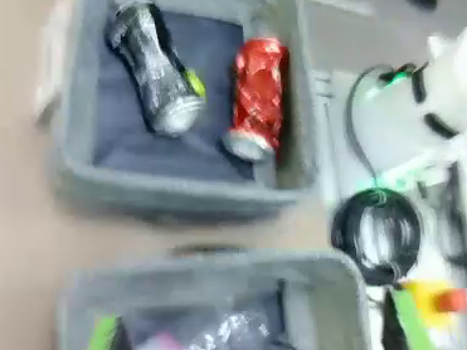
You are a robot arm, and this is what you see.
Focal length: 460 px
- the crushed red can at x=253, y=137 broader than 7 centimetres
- No.
